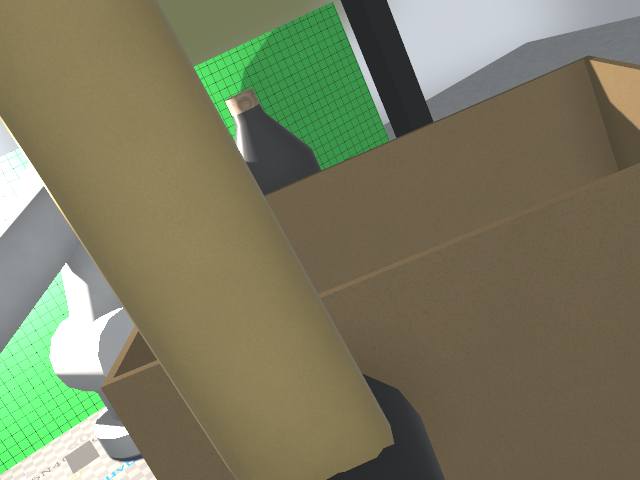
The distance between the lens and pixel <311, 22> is 106.4 cm.
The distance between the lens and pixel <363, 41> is 280.4 cm.
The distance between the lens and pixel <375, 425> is 30.1 cm.
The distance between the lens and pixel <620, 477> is 41.7 cm.
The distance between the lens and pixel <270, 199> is 66.5 cm.
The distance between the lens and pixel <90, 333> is 75.9 cm.
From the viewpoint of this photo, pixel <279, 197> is 66.4 cm away.
